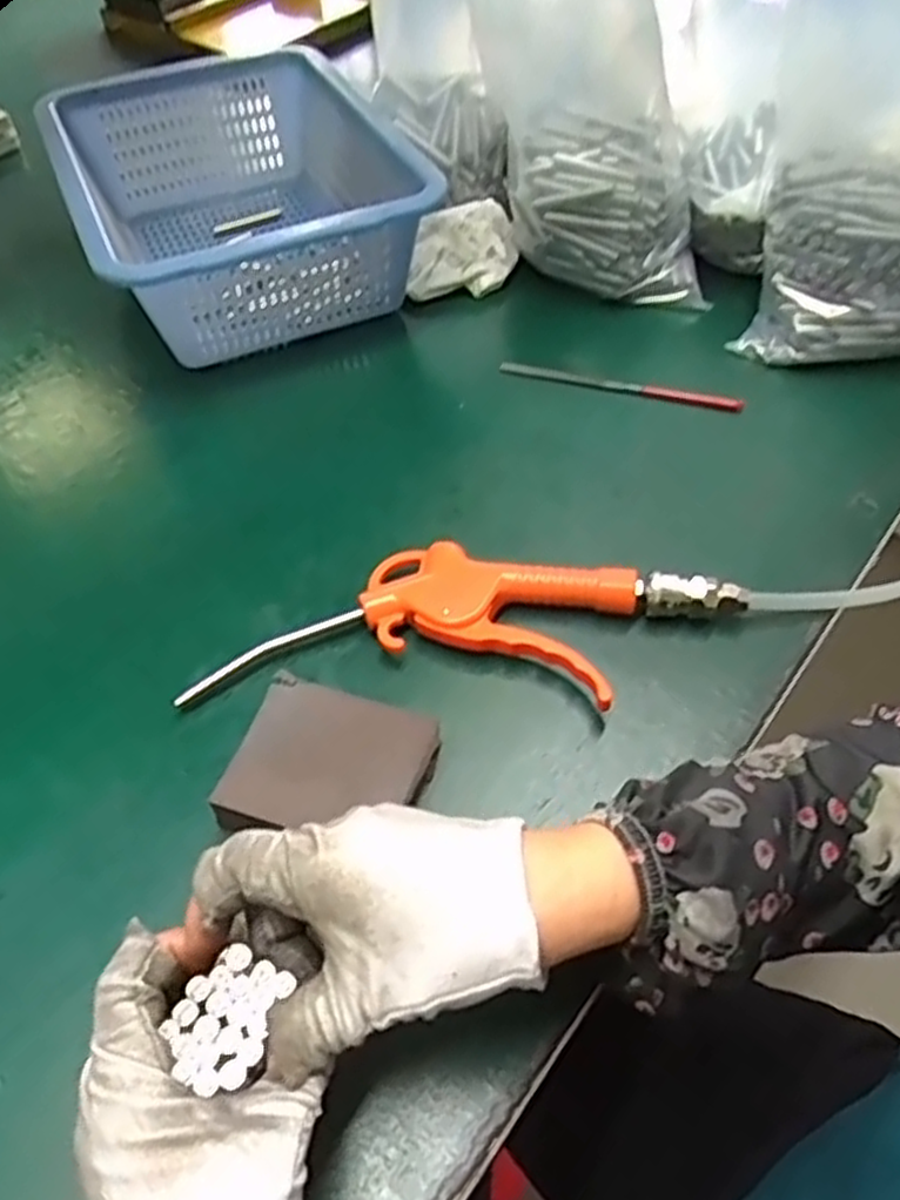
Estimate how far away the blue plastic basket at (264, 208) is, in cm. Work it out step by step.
Edge pixels: (89, 265), (433, 163)
True span ≈ 26.7 cm
Span in the image = sqrt((433 - 89)^2 + (265 - 163)^2) = 359 px
Focal length ≈ 840 px
Distance = focal length * true span / span in the image = 840 * 26.7 / 359 = 62.5 cm
